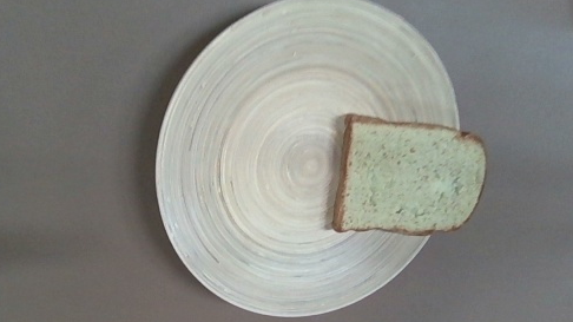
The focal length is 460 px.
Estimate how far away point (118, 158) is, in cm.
40.7
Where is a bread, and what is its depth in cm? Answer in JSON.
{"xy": [412, 178], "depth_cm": 44.8}
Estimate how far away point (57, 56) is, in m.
0.36
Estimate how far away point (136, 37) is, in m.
0.38
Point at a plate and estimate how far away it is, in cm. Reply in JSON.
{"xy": [249, 149], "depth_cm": 42.7}
